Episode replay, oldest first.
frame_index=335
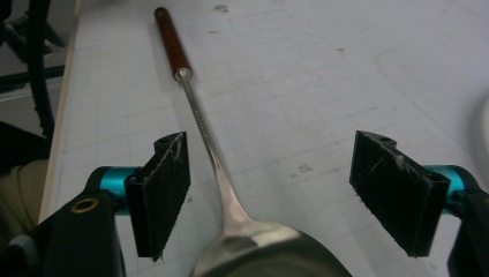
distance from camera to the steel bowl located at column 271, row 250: 13.5 cm
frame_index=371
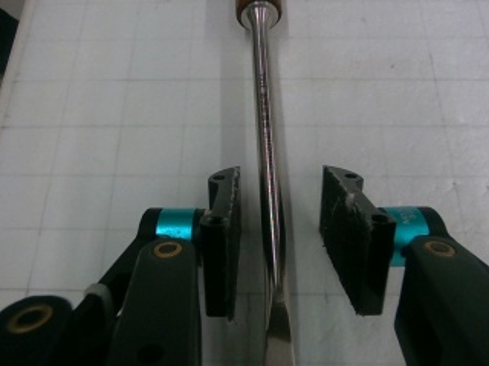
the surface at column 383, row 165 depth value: 11.7 cm
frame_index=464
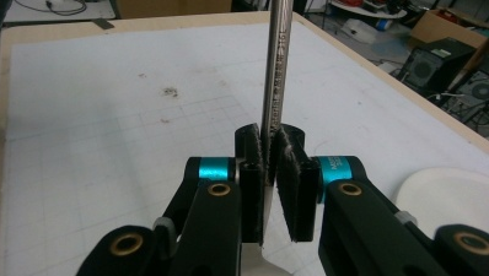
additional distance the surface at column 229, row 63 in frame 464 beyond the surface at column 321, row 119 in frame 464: 6.7 cm
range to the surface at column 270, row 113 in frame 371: 12.0 cm
